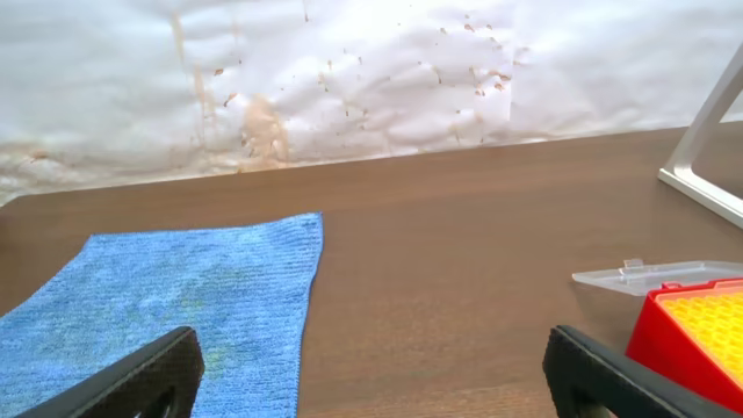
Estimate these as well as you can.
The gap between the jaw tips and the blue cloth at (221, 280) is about 31.6 centimeters.
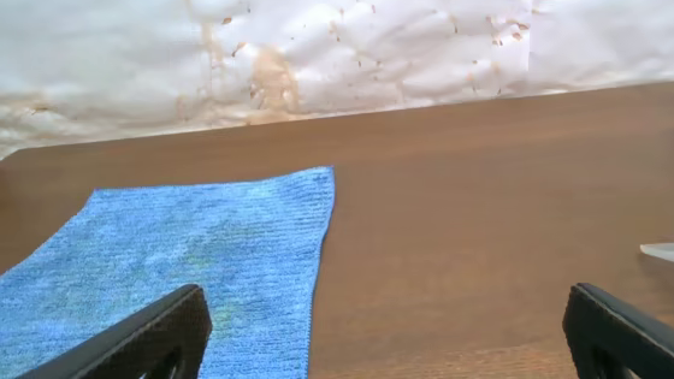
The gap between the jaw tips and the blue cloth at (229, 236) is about 31.6 centimeters.
